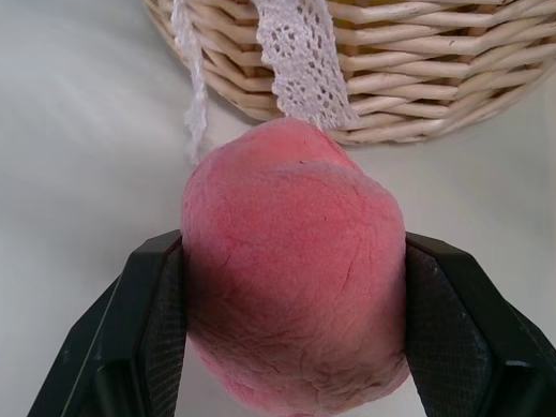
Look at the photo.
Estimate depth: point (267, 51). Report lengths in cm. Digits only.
13.6
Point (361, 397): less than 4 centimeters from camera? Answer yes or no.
No
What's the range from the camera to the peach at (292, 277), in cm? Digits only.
7.5
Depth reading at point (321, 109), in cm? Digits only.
14.6
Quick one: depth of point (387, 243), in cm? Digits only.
8.2
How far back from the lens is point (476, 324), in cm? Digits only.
6.5
